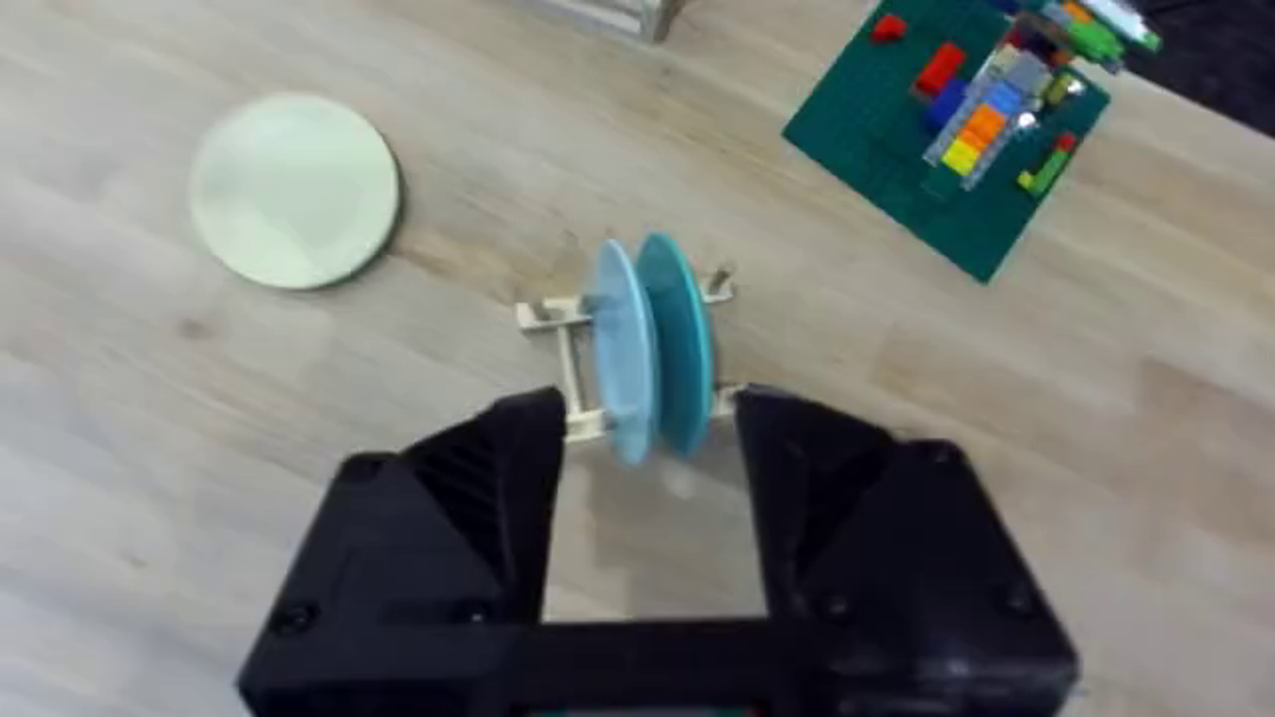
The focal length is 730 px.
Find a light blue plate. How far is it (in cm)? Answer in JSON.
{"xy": [640, 395], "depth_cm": 33.1}
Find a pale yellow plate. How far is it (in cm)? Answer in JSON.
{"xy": [293, 182], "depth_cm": 42.5}
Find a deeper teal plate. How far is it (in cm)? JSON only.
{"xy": [666, 275], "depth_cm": 34.7}
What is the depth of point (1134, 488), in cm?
45.2
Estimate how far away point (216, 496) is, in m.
0.405
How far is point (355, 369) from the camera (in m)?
0.420
